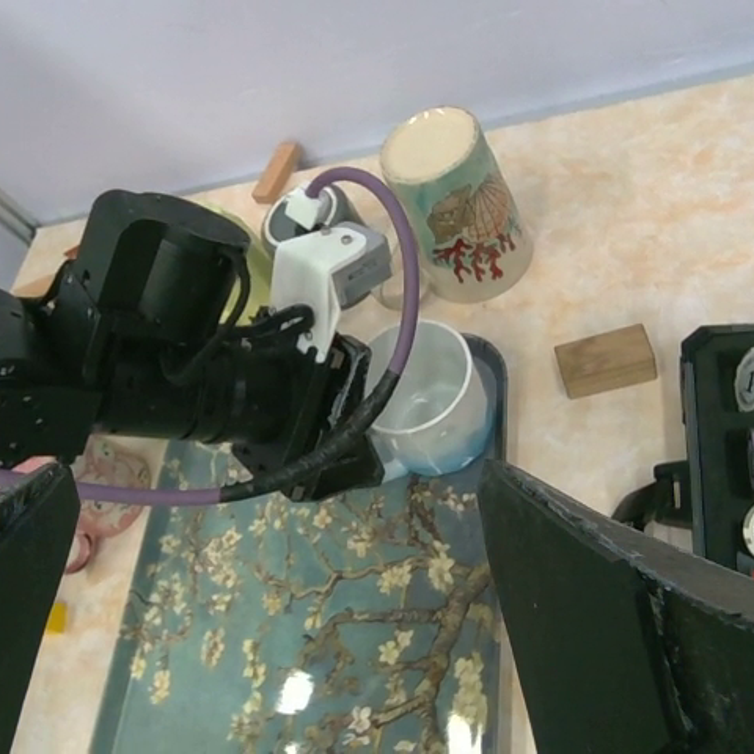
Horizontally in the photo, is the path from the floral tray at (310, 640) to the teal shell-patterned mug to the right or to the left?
right
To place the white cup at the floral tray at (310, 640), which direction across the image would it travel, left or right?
left
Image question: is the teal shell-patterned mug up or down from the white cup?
up
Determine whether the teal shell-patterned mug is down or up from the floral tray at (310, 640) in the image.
up
